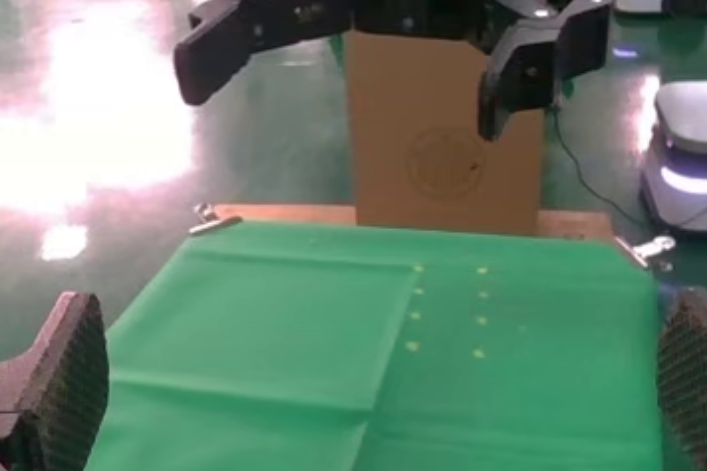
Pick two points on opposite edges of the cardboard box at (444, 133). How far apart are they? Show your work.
True size ≈ 40.4 cm
Edges: (350, 129), (542, 138)
Apparent size = √((542 − 350)² + (138 − 129)²) = 192 px
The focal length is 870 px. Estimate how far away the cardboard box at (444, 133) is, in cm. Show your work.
Distance = focal length × true size / apparent size = 870 × 40.4 / 192 = 183.1 cm
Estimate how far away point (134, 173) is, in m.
2.940
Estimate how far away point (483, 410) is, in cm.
83.3
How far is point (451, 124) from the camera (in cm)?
180.9
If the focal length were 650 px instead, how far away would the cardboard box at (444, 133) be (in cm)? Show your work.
Distance = focal length × true size / apparent size = 650 × 40.4 / 192 = 136.8 cm
